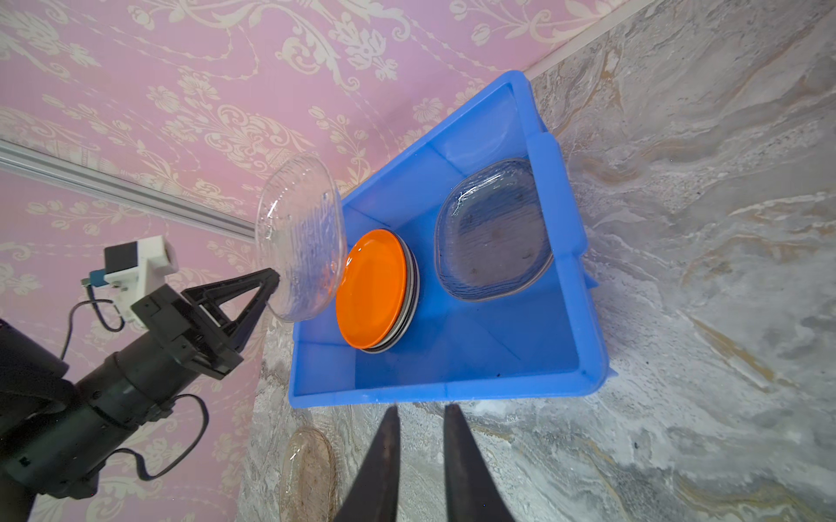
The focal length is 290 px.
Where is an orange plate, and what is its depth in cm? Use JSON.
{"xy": [372, 287], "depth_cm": 40.4}
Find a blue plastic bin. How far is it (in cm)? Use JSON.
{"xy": [520, 345], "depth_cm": 28.2}
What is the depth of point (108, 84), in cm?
41.6
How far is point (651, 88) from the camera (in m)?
0.267
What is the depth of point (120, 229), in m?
0.620
